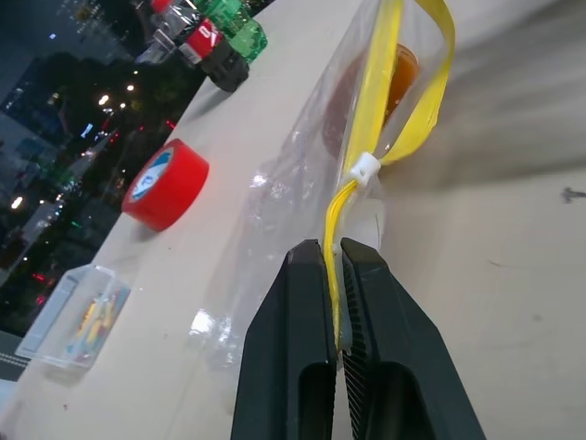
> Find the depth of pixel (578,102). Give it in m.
Around 0.157 m.
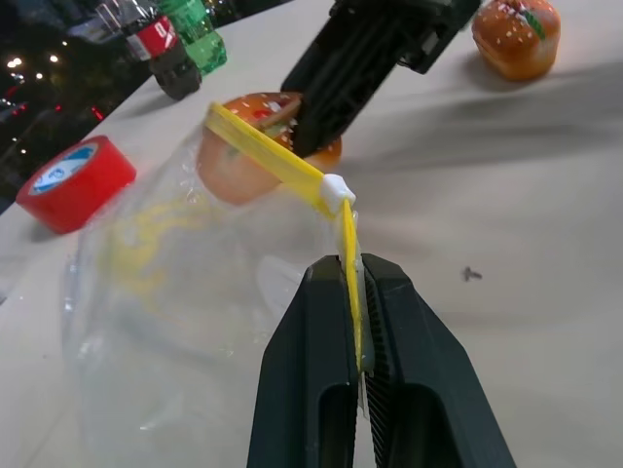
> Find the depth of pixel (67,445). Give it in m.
Around 0.193 m.
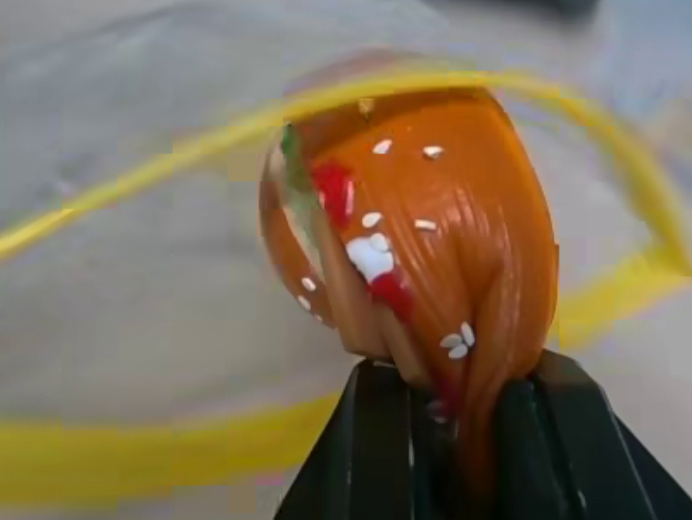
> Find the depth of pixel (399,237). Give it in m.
Around 0.073 m.
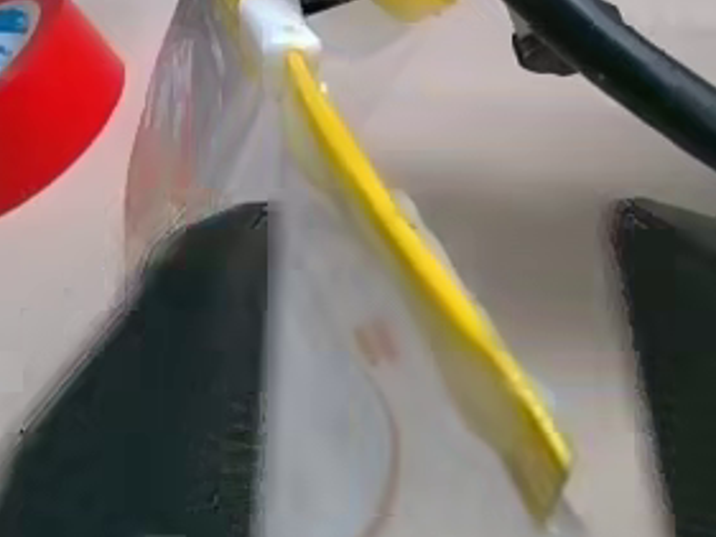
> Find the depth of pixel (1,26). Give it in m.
Around 0.418 m.
